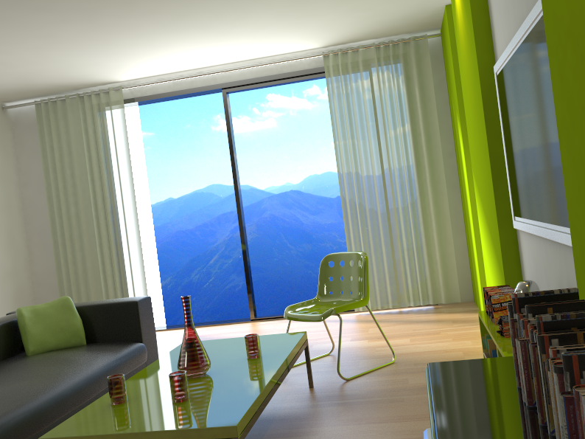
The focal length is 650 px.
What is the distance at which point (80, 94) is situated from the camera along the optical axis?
22.4ft

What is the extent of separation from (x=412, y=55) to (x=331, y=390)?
11.8 feet

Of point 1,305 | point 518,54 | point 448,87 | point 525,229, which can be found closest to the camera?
point 518,54

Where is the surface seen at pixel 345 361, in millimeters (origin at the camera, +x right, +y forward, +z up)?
(376, 4617, -995)

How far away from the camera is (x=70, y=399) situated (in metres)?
3.41

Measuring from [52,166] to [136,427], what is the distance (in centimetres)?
501

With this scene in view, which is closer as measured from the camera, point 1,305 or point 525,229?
point 525,229

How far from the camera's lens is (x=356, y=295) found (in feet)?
14.8

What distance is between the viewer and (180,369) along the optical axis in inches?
127

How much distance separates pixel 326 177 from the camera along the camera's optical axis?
12.8m

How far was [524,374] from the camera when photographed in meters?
1.54

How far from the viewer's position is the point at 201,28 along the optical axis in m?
5.22

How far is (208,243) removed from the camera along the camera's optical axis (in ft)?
42.2

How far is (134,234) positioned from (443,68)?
3.55 meters

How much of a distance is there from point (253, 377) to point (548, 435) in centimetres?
189

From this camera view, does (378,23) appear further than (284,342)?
Yes

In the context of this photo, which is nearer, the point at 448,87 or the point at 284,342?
the point at 284,342

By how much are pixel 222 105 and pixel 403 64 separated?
7.12 metres

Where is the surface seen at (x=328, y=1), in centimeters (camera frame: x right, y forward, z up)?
(28, 493, 165)

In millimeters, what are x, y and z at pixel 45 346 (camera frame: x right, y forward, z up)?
(-1620, 4286, -830)

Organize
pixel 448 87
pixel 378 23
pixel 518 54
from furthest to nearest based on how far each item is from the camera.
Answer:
pixel 448 87 → pixel 378 23 → pixel 518 54

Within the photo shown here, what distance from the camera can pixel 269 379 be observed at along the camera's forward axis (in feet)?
9.88

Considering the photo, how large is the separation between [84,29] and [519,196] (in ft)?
11.1
